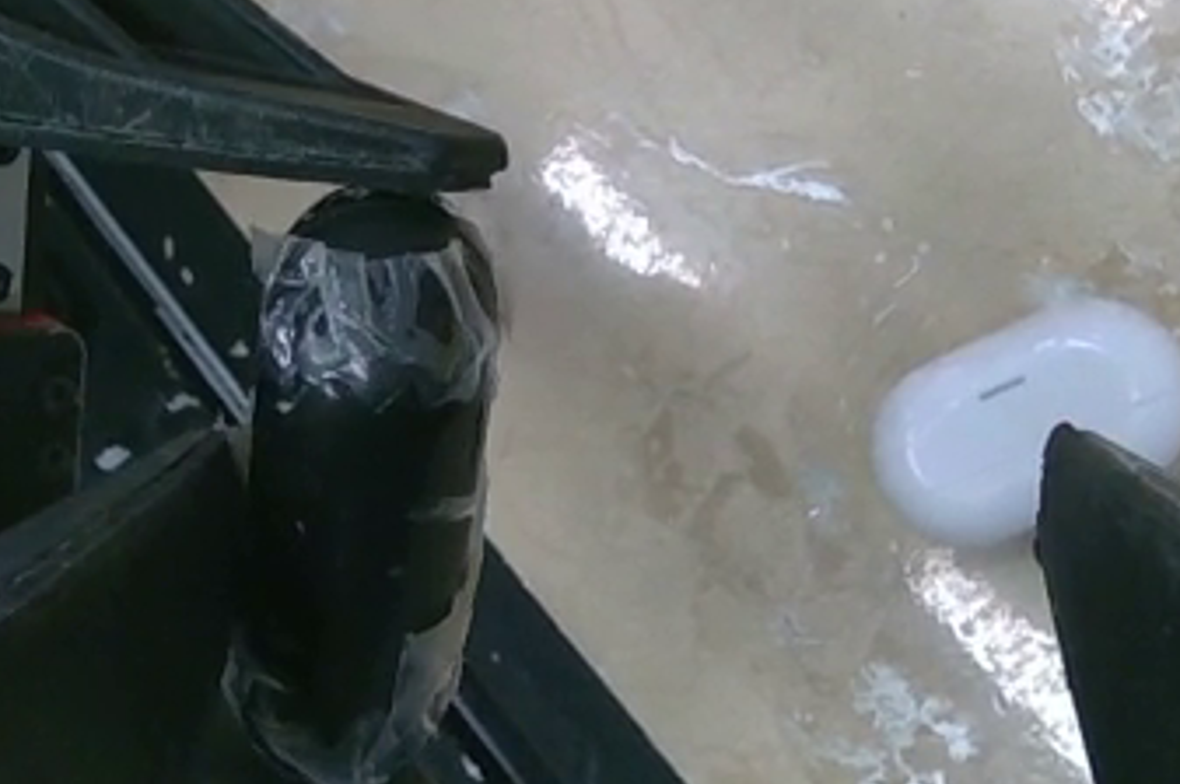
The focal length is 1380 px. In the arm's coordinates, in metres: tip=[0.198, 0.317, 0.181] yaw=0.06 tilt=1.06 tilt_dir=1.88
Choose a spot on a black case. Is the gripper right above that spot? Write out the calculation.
Black case: at (365, 488)
Going straight down, the gripper lands at: (939, 467)
Gap right in the picture ≈ -0.015 m
Gap up in the picture ≈ -0.002 m
Picture right, in the arm's axes = (cos(yaw), sin(yaw)) = (cos(0.06), sin(0.06)) = (0.998, 0.060)
Picture up, in the arm's axes = (-sin(yaw), cos(yaw)) = (-0.060, 0.998)
Move = gap right × picture right + gap up × picture up = -0.015 × (0.998, 0.060) + (-0.002) × (-0.060, 0.998) = (-0.015, -0.003) m
Target = tip + move = (0.198, 0.317) + (-0.015, -0.003) = (0.183, 0.314) m
Distance to move = √((-0.015)² + (-0.003)²) = 0.015 m
Lined up (within 0.02 m)? 0.015 < 0.02, so yes
